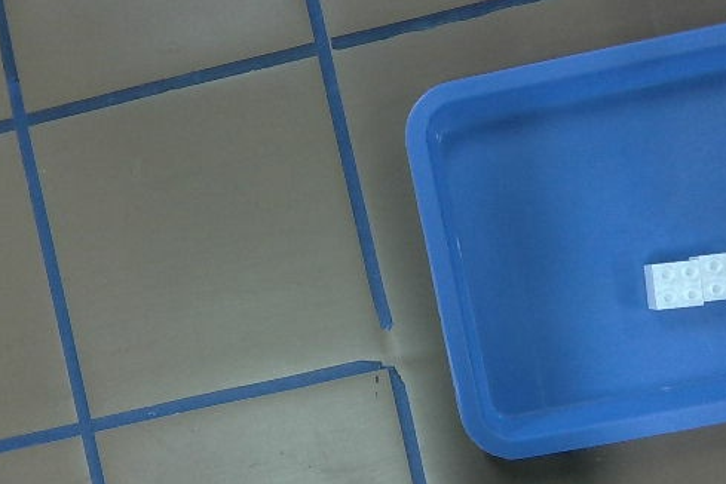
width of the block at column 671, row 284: 3.6 cm
